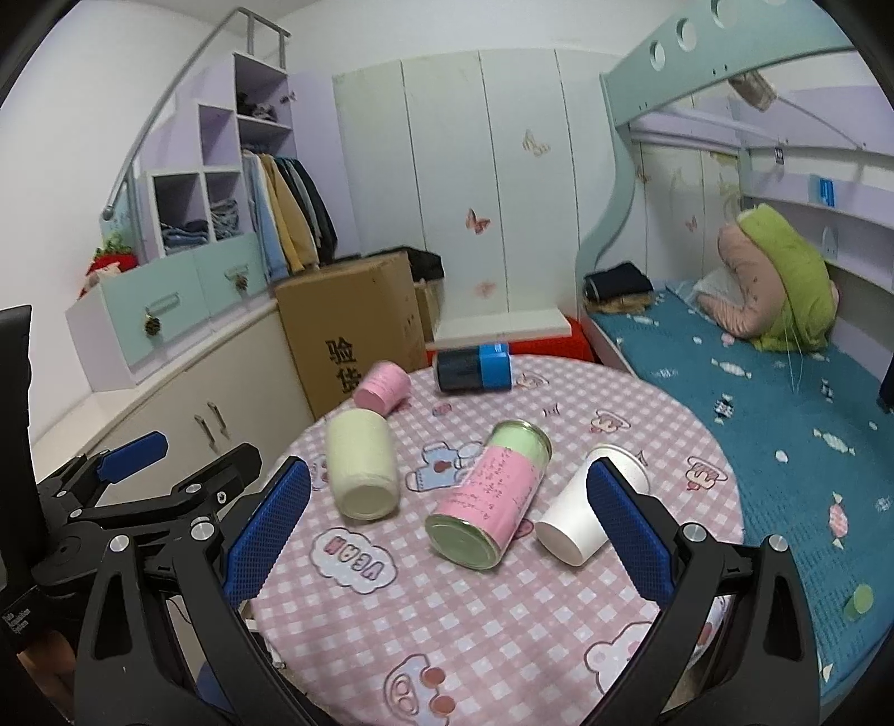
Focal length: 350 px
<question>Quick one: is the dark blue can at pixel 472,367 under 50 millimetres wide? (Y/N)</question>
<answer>N</answer>
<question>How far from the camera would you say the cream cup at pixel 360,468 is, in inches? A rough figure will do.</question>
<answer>about 12 inches</answer>
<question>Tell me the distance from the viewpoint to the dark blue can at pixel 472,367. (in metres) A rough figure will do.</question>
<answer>about 0.49 metres</answer>
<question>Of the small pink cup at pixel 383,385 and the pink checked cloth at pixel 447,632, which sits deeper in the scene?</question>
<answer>the small pink cup</answer>
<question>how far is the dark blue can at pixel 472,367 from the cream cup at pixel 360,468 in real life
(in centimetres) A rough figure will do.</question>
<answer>about 24 centimetres</answer>
